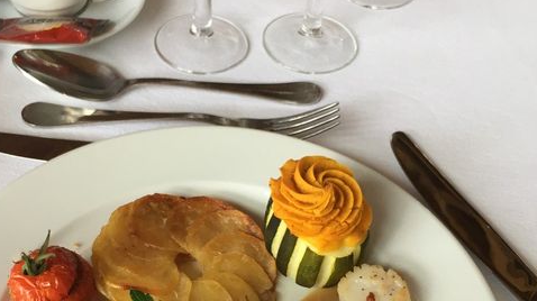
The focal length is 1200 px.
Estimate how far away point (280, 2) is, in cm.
75.1
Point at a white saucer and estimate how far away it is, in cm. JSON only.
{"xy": [101, 9], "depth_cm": 71.1}
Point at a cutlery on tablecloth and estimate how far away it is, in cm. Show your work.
Location: (271, 125)
Opposite edges: (21, 113), (338, 122)
Span in the image = sqrt((338 - 21)^2 + (122 - 113)^2) = 317 px
True span ≈ 17.2 cm
Depth = focal length * true span / span in the image = 1200 * 17.2 / 317 = 65.1 cm
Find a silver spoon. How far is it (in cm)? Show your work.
Location: (112, 82)
Opposite edges: (14, 64), (321, 96)
Span in the image = sqrt((321 - 14)^2 + (96 - 64)^2) = 309 px
True span ≈ 17.3 cm
Depth = focal length * true span / span in the image = 1200 * 17.3 / 309 = 67.2 cm
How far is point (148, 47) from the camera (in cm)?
70.3
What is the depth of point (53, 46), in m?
0.676
